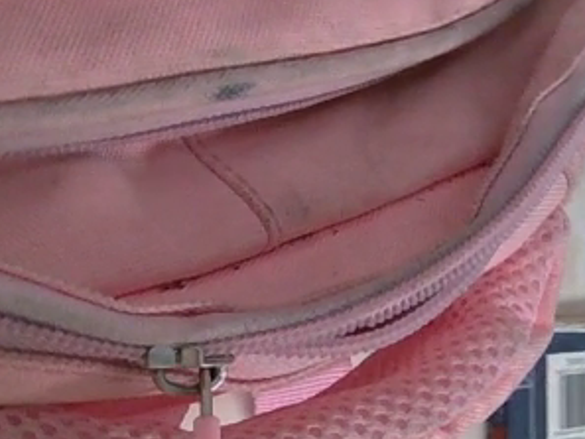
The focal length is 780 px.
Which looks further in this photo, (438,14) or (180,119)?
(438,14)

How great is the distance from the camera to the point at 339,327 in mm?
111

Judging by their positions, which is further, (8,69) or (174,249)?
(174,249)

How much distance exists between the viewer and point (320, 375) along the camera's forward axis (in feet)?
0.392

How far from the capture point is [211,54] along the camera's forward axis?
4.90 inches

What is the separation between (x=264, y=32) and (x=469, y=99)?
0.053 metres

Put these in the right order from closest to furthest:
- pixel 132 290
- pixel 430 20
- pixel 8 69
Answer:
pixel 8 69
pixel 132 290
pixel 430 20

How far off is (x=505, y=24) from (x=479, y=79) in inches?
0.72

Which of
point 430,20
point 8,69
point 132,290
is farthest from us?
point 430,20

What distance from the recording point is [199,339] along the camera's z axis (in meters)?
0.101

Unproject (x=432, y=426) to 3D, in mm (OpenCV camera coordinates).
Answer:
(21, 31, 117)

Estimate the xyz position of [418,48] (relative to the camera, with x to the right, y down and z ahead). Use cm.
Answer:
(2.3, -3.2, 15.5)

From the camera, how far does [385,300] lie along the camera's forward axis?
114 mm

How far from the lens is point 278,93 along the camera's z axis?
0.135 meters

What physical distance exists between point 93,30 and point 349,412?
0.218 ft

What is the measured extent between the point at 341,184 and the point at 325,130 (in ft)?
0.037

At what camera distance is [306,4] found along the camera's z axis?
5.35 inches

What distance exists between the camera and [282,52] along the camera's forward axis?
13.2 centimetres

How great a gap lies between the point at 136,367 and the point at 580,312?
0.636 feet

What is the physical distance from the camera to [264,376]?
0.111 metres

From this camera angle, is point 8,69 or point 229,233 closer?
point 8,69

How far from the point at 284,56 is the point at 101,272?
47mm

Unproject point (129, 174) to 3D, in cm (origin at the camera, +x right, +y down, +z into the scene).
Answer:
(-2.8, -0.8, 13.1)
